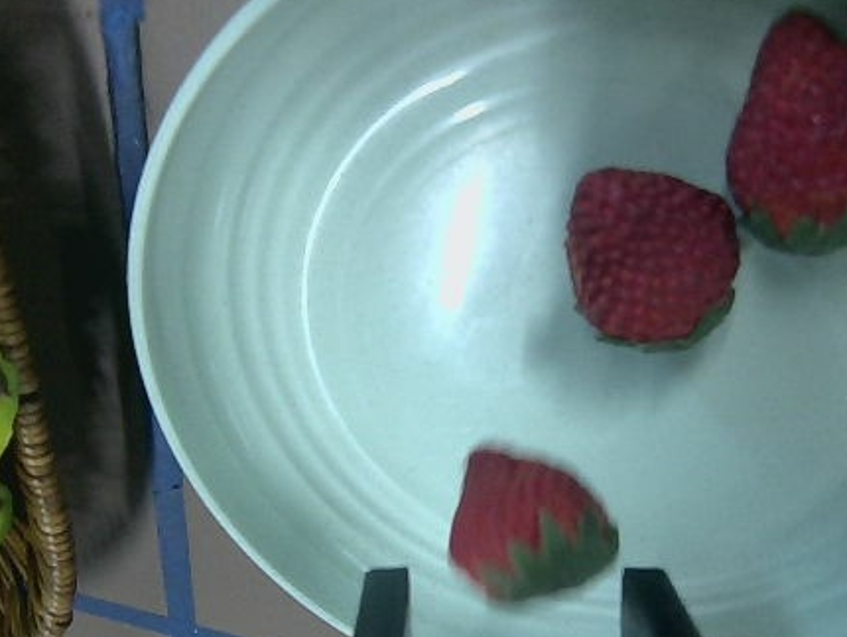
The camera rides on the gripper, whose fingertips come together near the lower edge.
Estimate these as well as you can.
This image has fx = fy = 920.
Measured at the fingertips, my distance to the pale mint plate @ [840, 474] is 8.7 cm.
